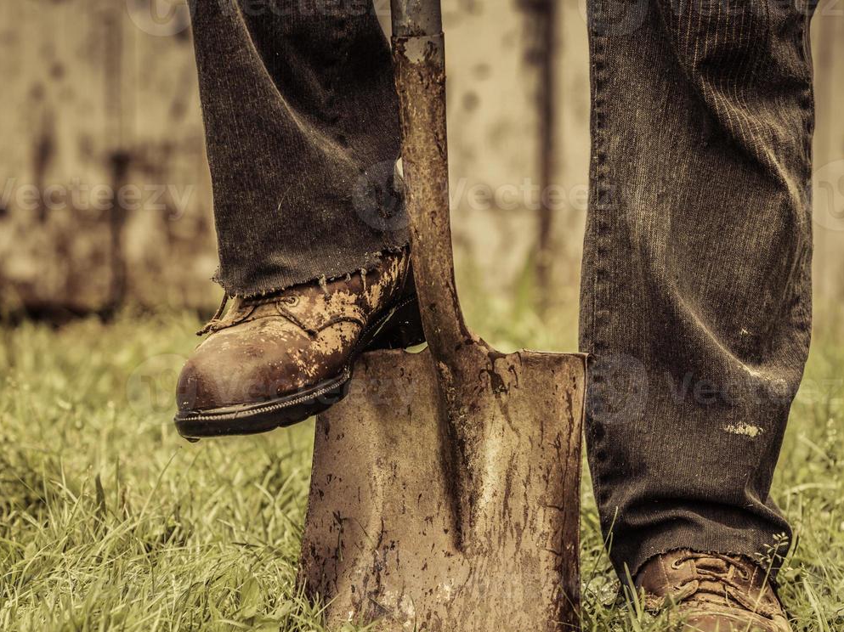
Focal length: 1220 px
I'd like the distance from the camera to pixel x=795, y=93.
1.072 m
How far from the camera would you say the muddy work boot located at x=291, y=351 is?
1.015 m
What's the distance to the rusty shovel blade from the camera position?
1.062 m
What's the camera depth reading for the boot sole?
1.017 m
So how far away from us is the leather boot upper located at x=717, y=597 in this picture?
1.036 m
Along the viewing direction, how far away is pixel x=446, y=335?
1.045 m
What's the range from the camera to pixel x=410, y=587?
1.041 m
